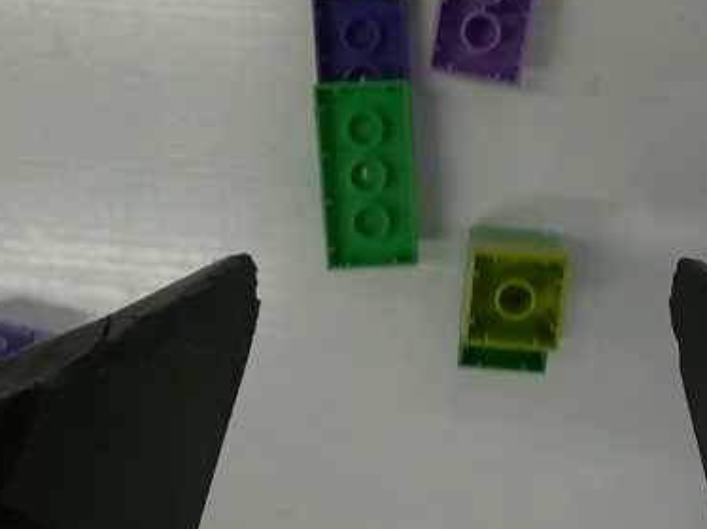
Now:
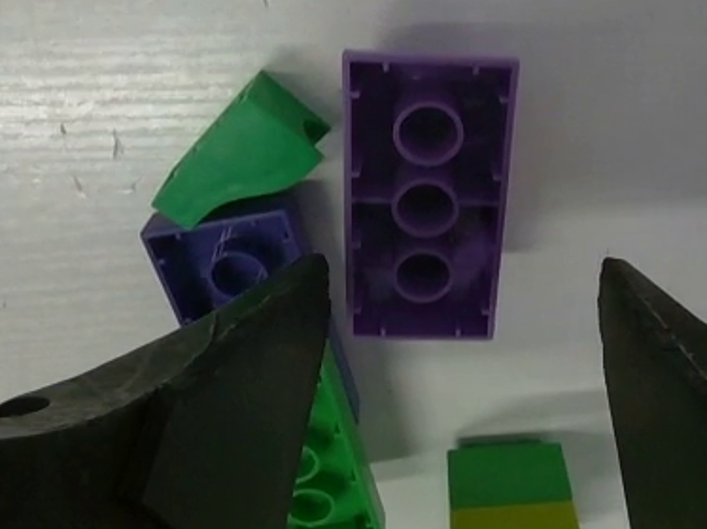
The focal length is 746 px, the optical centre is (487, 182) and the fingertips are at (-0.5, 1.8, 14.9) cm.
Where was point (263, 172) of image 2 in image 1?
out of view
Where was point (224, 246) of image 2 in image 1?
[358, 10]
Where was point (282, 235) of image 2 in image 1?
[395, 12]
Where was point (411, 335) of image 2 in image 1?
[467, 73]
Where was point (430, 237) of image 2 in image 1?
[489, 4]
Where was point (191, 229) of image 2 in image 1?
out of view
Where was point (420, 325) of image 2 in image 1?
[474, 67]
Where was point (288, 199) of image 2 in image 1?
out of view
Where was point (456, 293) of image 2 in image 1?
[501, 49]
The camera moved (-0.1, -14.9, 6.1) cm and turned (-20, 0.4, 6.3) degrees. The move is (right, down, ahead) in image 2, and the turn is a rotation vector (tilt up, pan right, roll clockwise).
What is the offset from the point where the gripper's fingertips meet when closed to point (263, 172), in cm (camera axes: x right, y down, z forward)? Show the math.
Match in image 1: out of view, so can't triangulate
Estimated depth ≈ 14.7 cm
Right of the camera = (x − centre x) × depth / focal length = (263 − 487) × 14.7 / 746 = -4.4 cm
Down from the camera = (y − centre y) × depth / focal length = (172 − 182) × 14.7 / 746 = -0.2 cm
Offset = (right, down, depth) − fingertips = (-4.4, -0.2, 14.7) − (-0.5, 1.8, 14.9) = (-3.9, -2.0, -0.2) cm
Between the fingers? maybe
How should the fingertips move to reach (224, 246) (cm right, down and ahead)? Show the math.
Match in image 1: (358, 10)
Lens distortion: small
Without the rotation = (358, 10) rotated by (20, -0.4, -6.3) degrees = (295, -283)
Shift in y = -283 − 246 = -529 px
Pixels from centre = -283 − 182 = -465 px
Depth = (focal length × move down − pixels from centre × move ahead) / shift = (746 × (-14.9) − (-465) × 6.1) / (-529) = (-11115.4 − (-2836.5)) / (-529) = -8278.9 / (-529) = 15.7 cm
Right of the camera = (x − centre x) × depth / focal length = (224 − 487) × 15.7 / 746 = -5.5 cm
Down from the camera = (y − centre y) × depth / focal length = (246 − 182) × 15.7 / 746 = 1.3 cm
Offset = (right, down, depth) − fingertips = (-5.5, 1.3, 15.7) − (-0.5, 1.8, 14.9) = (-5.0, -0.5, 0.8) cm
Between the fingers? no
